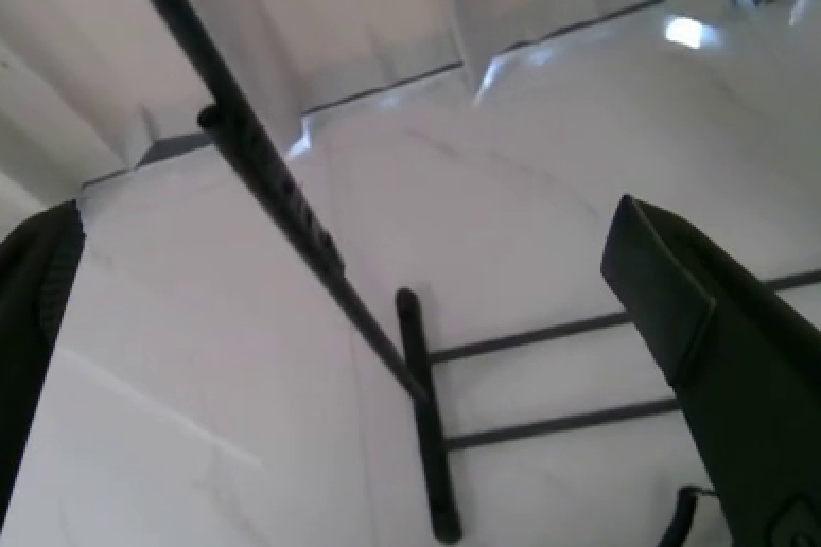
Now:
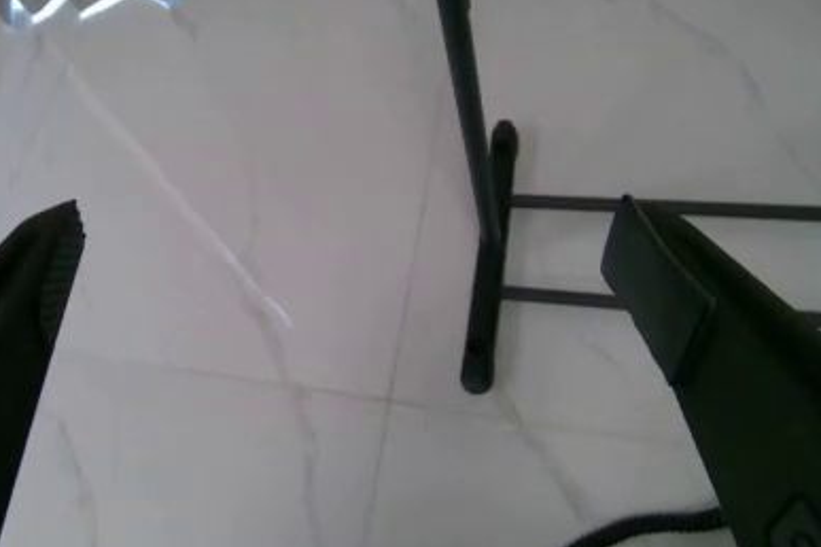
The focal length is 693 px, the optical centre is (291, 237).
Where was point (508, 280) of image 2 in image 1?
[447, 433]
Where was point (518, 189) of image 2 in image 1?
[431, 347]
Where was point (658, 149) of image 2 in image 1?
[532, 280]
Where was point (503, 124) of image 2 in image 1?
[403, 291]
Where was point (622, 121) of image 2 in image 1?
[497, 262]
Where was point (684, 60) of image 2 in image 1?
[529, 197]
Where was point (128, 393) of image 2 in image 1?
out of view
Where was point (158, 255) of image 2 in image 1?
[133, 490]
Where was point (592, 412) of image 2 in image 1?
[551, 533]
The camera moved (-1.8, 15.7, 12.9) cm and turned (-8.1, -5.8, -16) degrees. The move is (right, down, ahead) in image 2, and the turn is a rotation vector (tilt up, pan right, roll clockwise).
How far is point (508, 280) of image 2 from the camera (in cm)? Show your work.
Match in image 1: (447, 433)
Lens distortion: small
Without the rotation = (447, 433) rotated by (8.1, 5.8, 16) degrees = (468, 379)
Shift in y = 379 − 280 = 99 px
Pixels from centre = 379 − 237 = 142 px
Depth = (focal length × move down − pixels from centre × move ahead) / shift = (693 × 15.7 − 142 × 12.9) / 99 = (10880.1 − 1831.8) / 99 = 9048.3 / 99 = 91.4 cm
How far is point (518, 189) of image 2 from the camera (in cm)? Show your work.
Match in image 1: (431, 347)
Lens distortion: small
Without the rotation = (431, 347) rotated by (8.1, 5.8, 16) degrees = (479, 295)
Shift in y = 295 − 189 = 106 px
Pixels from centre = 295 − 237 = 58 px
Depth = (focal length × move down − pixels from centre × move ahead) / shift = (693 × 15.7 − 58 × 12.9) / 106 = (10880.1 − 748.2) / 106 = 10131.9 / 106 = 95.6 cm
